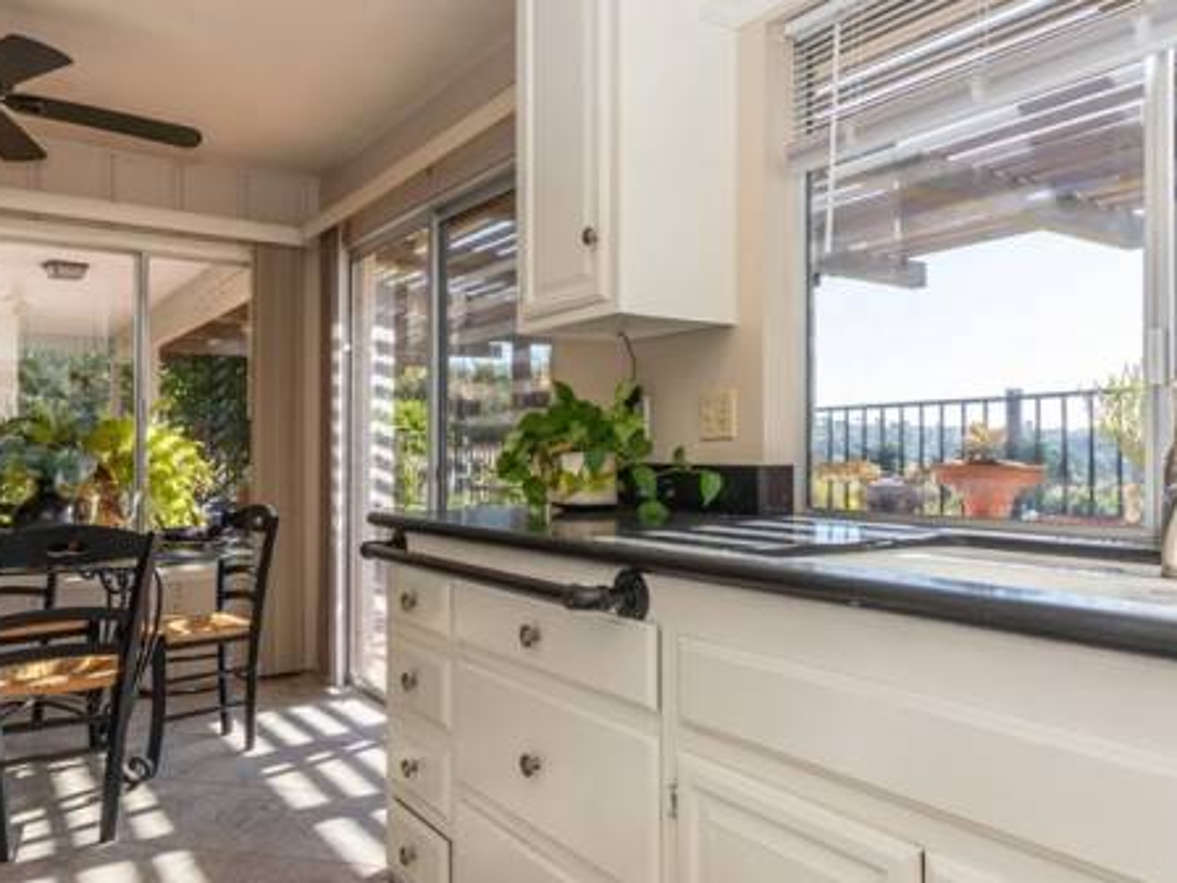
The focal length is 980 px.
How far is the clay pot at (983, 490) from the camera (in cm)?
186.8
